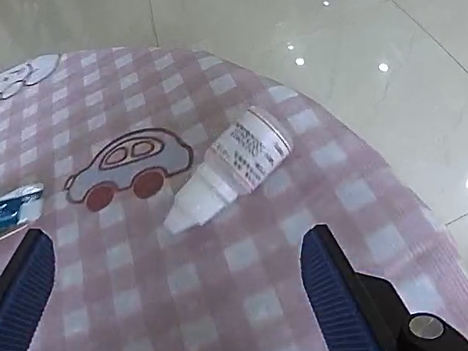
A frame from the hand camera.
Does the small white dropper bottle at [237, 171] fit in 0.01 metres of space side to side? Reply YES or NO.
NO
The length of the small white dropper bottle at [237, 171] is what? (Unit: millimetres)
about 59 millimetres
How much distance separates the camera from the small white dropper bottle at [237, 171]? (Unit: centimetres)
about 18 centimetres
